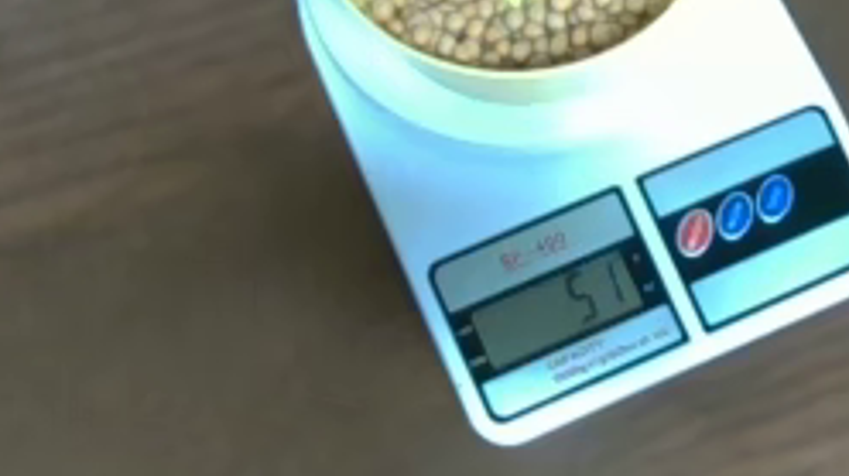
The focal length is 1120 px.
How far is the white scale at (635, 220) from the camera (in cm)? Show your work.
Real size: about 15.1 cm
Opposite edges: (377, 205), (793, 22)
Size in pixels = sqrt((793 - 377)^2 + (205 - 22)^2) = 454 px
Distance from the camera = focal length * real size / size in pixels = 1120 * 15.1 / 454 = 37.3 cm
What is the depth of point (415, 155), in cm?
35.6
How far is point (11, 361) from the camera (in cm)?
36.2
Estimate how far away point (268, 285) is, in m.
0.37
